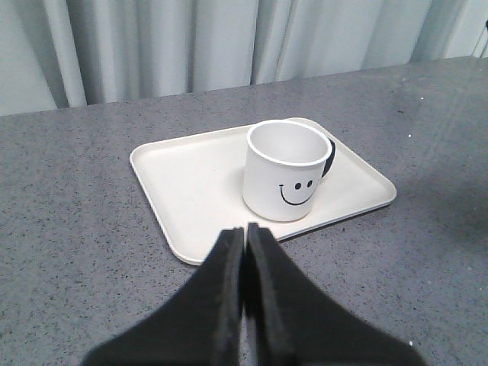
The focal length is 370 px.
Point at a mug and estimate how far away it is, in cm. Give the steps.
Location: (290, 155)
Edge pixels: (285, 220), (292, 121)
Size in the image = √((292 - 285)² + (220 - 121)²) = 99 px
True size ≈ 11.6 cm
Distance = focal length × true size / size in the image = 370 × 11.6 / 99 = 43.4 cm
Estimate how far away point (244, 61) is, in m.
0.71
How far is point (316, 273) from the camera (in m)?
0.38
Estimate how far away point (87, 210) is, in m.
0.41
